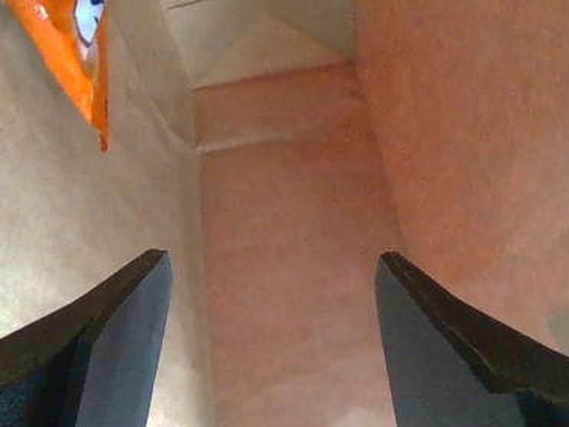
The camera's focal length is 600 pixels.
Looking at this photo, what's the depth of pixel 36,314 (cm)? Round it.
21cm or so.
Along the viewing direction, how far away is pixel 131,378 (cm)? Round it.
About 12cm from the camera.
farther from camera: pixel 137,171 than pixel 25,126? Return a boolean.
true
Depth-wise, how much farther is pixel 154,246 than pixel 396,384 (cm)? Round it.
By about 20cm.
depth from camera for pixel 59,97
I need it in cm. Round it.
Somewhere near 23cm.
